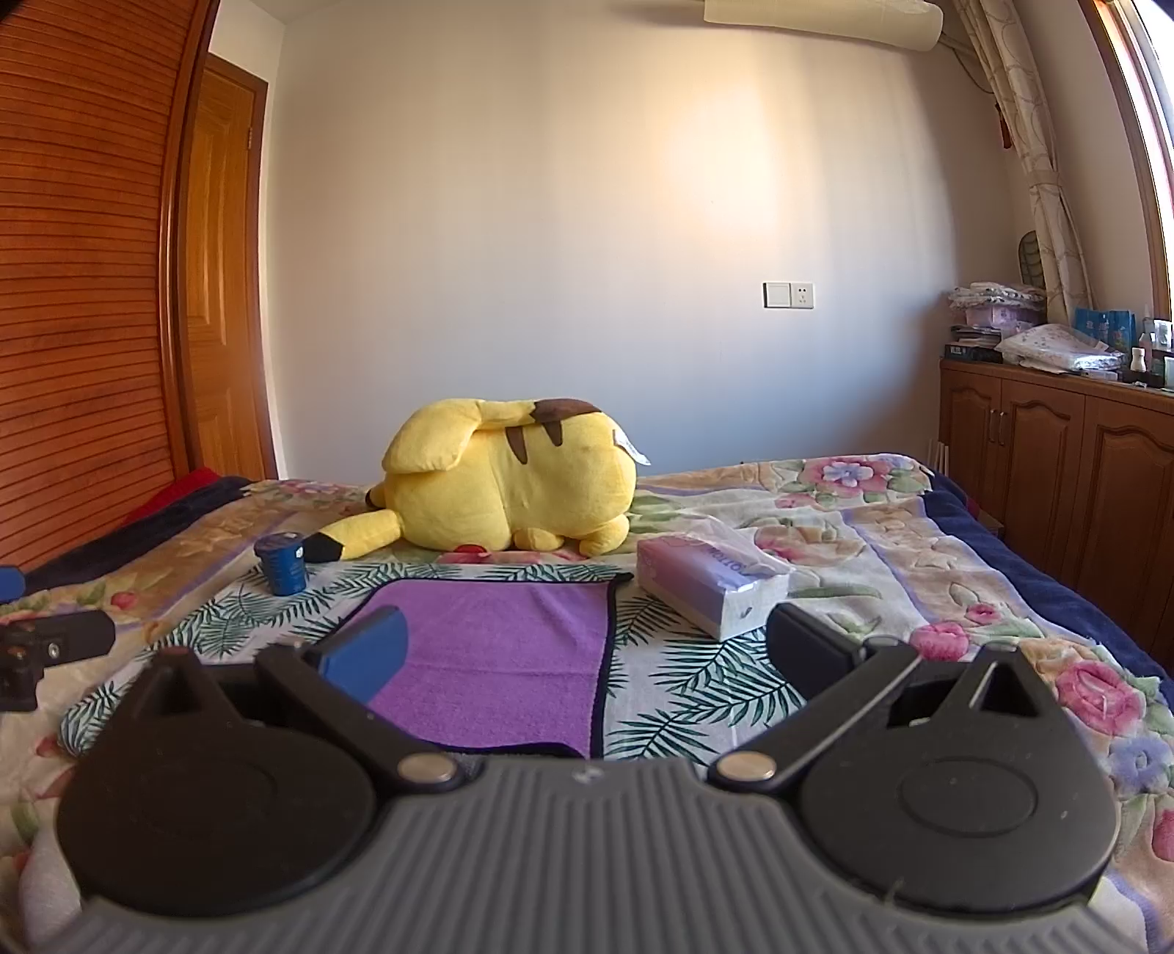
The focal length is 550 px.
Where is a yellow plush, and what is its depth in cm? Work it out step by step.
Position in the image: (532, 475)
Endpoints: (474, 399), (476, 545)
Span in pixels = sqrt((476 - 474)**2 + (545 - 399)**2) = 146 px
Physical span ~ 21.4 cm
Depth = focal length * physical span / span in pixels = 550 * 21.4 / 146 = 80.6 cm
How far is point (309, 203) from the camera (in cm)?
165.8
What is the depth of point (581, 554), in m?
0.788
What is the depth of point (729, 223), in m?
1.569
